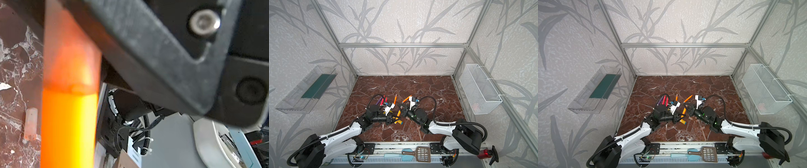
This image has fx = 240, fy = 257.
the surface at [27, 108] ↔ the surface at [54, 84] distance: 10 inches.
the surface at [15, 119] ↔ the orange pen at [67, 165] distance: 10 inches.
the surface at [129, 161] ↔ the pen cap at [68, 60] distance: 14 inches.
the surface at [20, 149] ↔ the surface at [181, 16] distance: 10 inches.
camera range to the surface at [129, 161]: 16 inches.
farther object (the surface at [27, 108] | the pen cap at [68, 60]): The surface at [27, 108].
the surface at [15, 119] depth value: 11 inches.
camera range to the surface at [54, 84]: 2 inches.
